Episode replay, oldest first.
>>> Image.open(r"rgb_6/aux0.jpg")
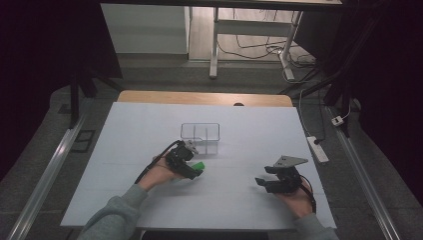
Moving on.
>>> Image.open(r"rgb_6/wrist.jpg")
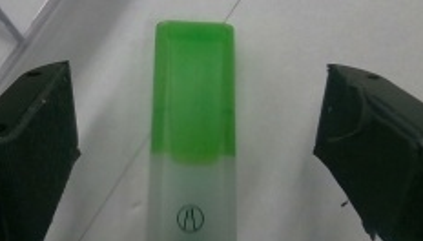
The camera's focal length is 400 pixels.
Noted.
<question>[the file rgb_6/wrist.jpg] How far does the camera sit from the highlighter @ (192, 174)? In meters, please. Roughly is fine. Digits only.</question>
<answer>0.11</answer>
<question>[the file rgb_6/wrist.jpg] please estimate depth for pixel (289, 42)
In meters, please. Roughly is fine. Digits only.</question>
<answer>0.13</answer>
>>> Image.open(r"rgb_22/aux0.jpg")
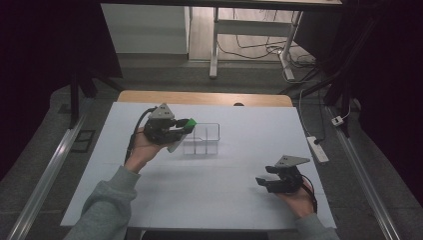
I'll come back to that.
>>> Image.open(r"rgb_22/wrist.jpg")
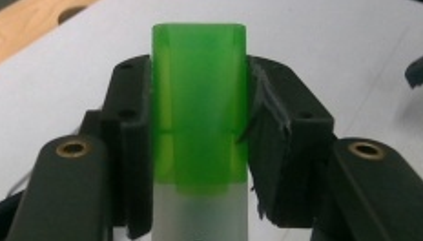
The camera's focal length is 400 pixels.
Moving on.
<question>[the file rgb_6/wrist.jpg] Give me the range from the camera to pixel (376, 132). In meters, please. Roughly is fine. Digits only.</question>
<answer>0.09</answer>
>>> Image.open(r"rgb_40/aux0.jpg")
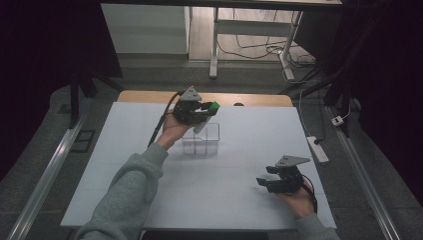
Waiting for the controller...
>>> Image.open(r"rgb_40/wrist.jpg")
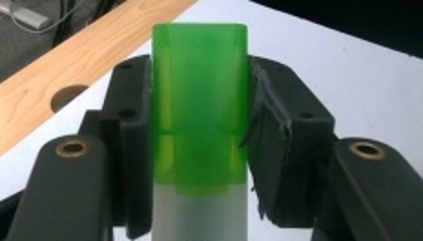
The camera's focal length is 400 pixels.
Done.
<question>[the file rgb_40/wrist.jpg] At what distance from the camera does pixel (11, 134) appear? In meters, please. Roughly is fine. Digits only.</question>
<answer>0.35</answer>
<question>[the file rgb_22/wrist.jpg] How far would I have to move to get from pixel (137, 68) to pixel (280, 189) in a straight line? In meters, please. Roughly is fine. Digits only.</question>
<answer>0.04</answer>
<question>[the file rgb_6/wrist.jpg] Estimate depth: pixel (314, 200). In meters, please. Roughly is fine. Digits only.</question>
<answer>0.12</answer>
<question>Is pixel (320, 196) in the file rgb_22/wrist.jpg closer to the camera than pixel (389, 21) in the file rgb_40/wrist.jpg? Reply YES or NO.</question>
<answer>YES.</answer>
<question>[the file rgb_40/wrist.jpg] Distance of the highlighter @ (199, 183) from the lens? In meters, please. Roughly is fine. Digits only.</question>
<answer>0.09</answer>
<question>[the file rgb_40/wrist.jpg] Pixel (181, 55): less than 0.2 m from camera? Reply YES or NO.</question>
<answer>YES.</answer>
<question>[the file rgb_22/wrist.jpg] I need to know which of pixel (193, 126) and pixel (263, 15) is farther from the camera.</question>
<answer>pixel (263, 15)</answer>
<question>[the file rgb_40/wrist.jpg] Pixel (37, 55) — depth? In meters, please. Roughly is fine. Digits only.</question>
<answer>1.42</answer>
